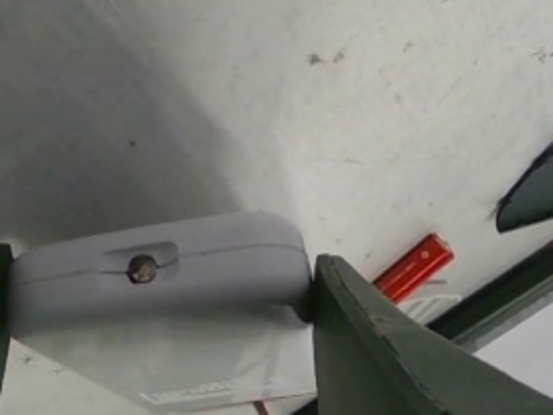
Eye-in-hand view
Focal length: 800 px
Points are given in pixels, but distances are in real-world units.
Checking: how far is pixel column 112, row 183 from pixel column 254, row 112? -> I get 1.3in.
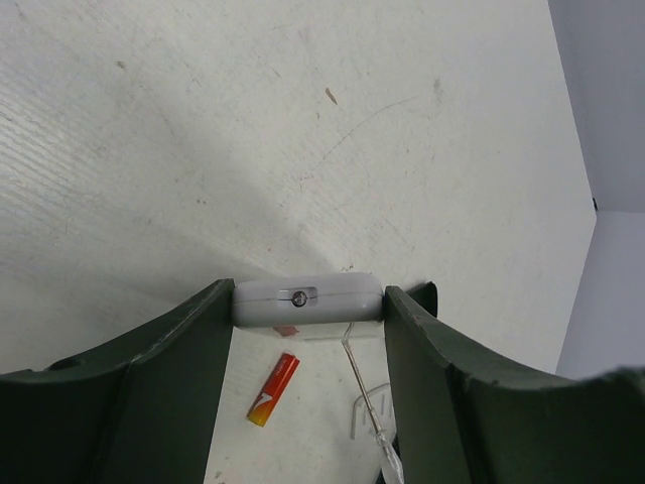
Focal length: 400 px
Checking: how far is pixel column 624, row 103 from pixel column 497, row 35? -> I get 13.6in.
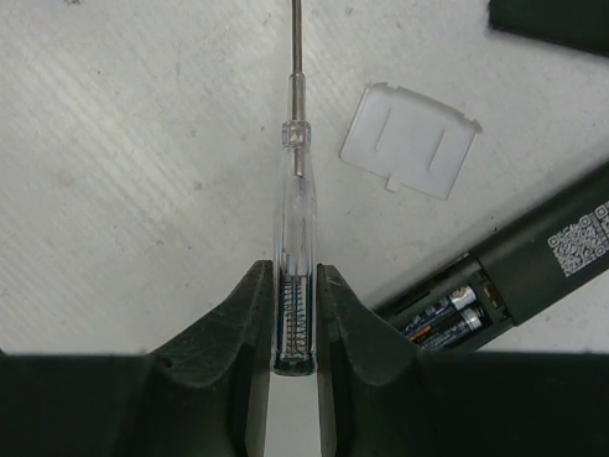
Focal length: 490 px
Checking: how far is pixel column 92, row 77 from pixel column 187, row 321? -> I get 4.1in.
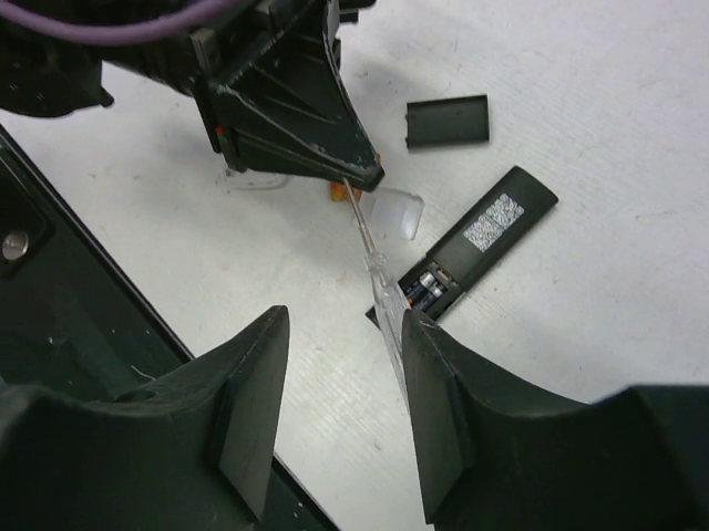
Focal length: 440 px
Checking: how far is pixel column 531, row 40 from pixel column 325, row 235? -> I get 8.7in.
